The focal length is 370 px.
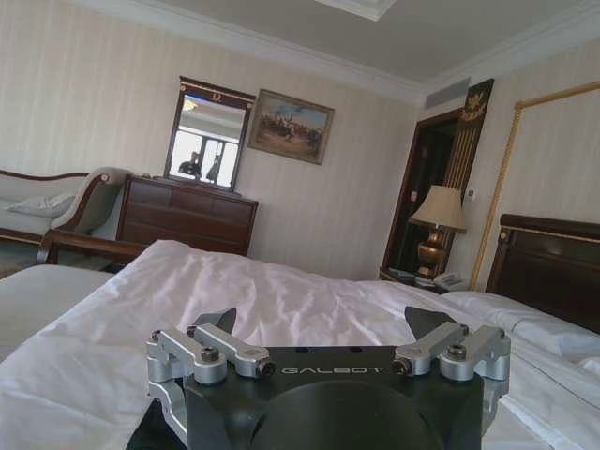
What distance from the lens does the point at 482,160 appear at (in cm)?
288.6

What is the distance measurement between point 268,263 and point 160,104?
246.5 centimetres

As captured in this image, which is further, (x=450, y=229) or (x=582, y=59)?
(x=450, y=229)

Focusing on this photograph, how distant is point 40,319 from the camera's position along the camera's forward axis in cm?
114.5

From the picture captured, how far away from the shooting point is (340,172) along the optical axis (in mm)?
4002

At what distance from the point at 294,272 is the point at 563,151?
1.747 metres

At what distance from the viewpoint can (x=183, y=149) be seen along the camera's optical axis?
361.2 cm

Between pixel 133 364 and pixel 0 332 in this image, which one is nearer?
pixel 133 364

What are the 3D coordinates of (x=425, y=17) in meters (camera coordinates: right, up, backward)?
(0.920, 1.590, -2.739)

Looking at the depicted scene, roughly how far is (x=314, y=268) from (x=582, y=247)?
2.558 meters

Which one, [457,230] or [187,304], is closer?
[187,304]

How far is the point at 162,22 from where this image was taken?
3474 millimetres

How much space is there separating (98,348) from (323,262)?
345.9 cm

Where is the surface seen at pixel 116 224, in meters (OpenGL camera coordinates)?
(-1.755, 0.053, -3.490)

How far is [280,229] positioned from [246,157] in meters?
0.831

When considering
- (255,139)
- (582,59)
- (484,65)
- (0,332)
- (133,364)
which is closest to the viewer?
(133,364)

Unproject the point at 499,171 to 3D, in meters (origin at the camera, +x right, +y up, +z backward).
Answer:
(1.432, 0.429, -2.669)

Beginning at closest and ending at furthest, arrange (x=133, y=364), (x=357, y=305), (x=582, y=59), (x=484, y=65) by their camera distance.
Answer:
(x=133, y=364)
(x=357, y=305)
(x=582, y=59)
(x=484, y=65)

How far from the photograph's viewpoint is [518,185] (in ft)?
8.049

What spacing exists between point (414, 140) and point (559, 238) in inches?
87.52

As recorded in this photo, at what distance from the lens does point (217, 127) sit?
365.2 cm

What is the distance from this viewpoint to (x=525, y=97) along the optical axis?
2.564 m

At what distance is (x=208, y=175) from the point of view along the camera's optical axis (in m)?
3.699
